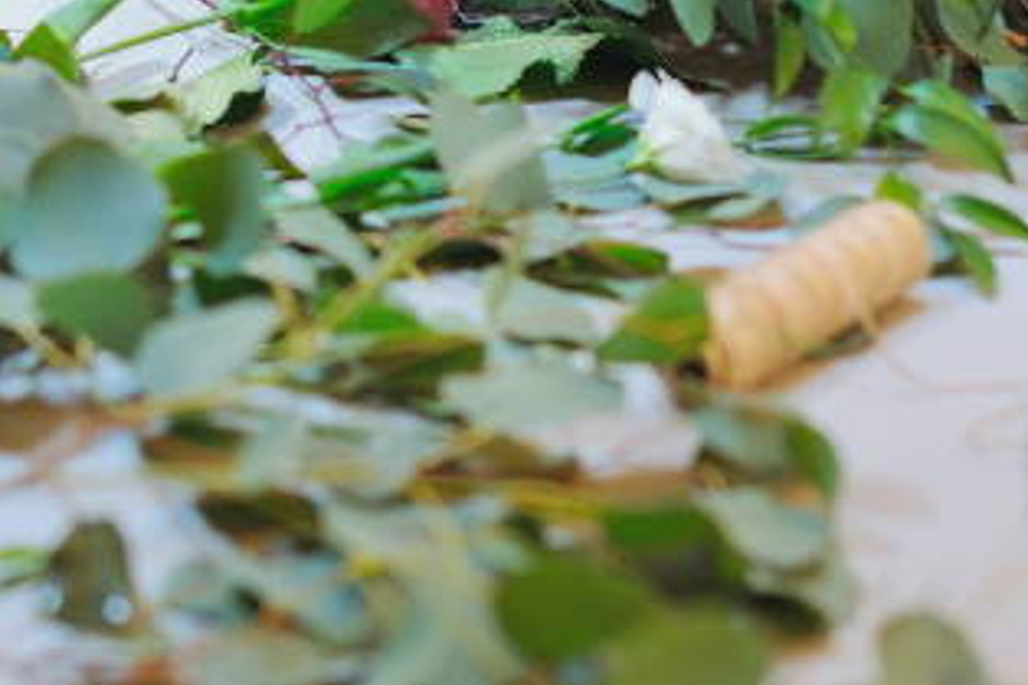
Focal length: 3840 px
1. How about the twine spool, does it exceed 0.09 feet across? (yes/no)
Yes.
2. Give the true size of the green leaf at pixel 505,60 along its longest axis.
~0.3 feet.
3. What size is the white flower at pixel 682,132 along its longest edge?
~0.2 feet.
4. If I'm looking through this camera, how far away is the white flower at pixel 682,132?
~5.4 feet.
